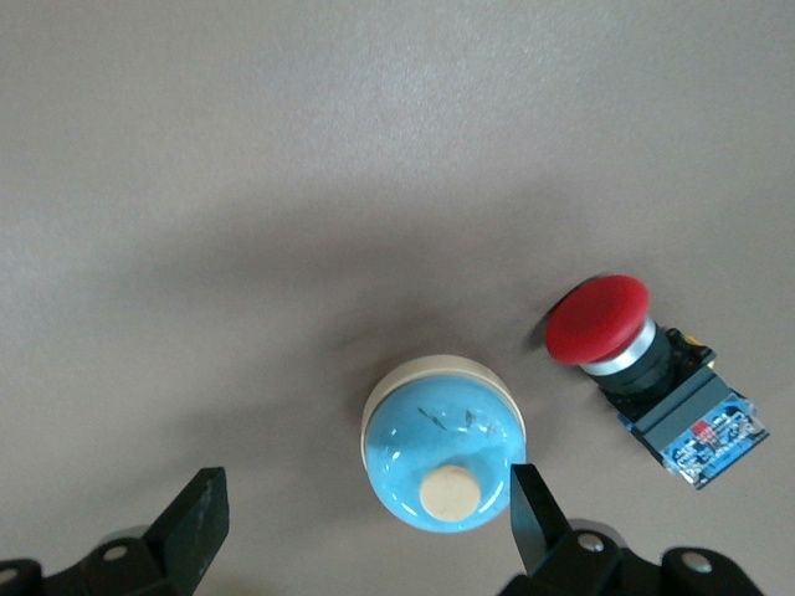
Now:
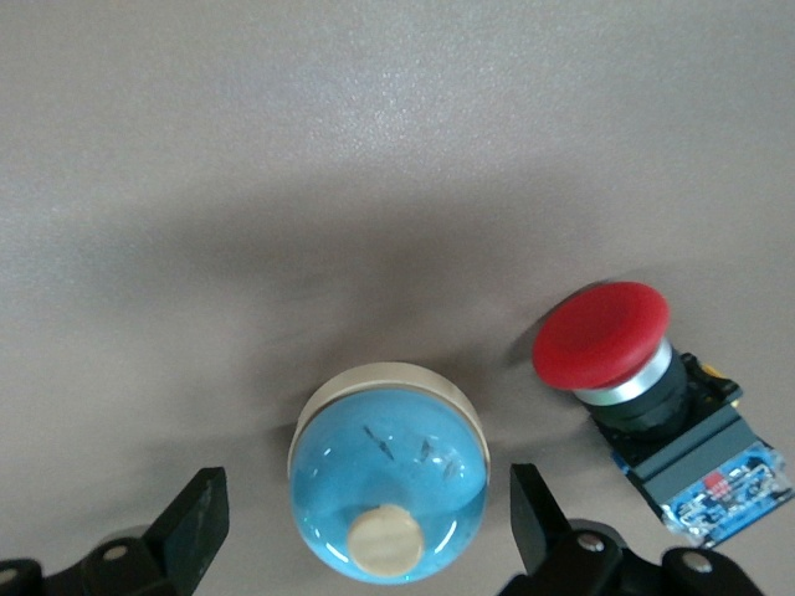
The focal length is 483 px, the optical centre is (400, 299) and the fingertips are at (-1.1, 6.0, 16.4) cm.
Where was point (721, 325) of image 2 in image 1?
[698, 303]
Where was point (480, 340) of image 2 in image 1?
[502, 332]
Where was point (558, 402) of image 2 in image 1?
[570, 378]
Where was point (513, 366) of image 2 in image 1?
[531, 351]
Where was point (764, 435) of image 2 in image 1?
[737, 387]
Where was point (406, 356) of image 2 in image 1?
[445, 349]
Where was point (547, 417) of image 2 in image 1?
[563, 390]
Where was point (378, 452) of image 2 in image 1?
[433, 426]
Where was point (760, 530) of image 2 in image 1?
[744, 466]
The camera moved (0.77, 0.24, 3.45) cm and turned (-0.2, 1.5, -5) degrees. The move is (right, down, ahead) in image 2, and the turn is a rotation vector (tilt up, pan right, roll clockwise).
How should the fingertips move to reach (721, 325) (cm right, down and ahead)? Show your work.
In image 1: (698, 303)
Lens distortion: small
Without the rotation = (698, 303) rotated by (0.2, -1.5, 5) degrees = (679, 326)
Shift in x = 679 - 721 = -42 px
Pixels from centre = 679 - 400 = 279 px
Depth = (focal length * move right - pixels from centre * move ahead) / shift = (483 * 0.77 - 279 * 3.45) / (-42) = (371.91 - 962.55) / (-42) = -590.64 / (-42) = 14.1 cm
Right of the camera = (x - centre x) * depth / focal length = (721 - 400) * 14.1 / 483 = 9.4 cm
Down from the camera = (y - centre y) * depth / focal length = (325 - 299) * 14.1 / 483 = 0.8 cm
Offset = (right, down, depth) - fingertips = (9.4, 0.8, 14.1) - (-1.1, 6.0, 16.4) = (10.5, -5.2, -2.3) cm
Between the fingers? no
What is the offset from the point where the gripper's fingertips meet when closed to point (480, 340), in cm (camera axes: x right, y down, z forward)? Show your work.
In image 1: (502, 332)
Lens distortion: small
Without the rotation = (502, 332) rotated by (0.2, -1.5, 5) degrees = (486, 338)
Shift in x = 486 - 480 = 6 px, too small to triangulate
Depth by eye ~ 14.7 cm
Right of the camera = (x - centre x) * depth / focal length = (480 - 400) * 14.7 / 483 = 2.4 cm
Down from the camera = (y - centre y) * depth / focal length = (340 - 299) * 14.7 / 483 = 1.2 cm
Offset = (right, down, depth) - fingertips = (2.4, 1.2, 14.7) - (-1.1, 6.0, 16.4) = (3.5, -4.8, -1.7) cm
Between the fingers? no
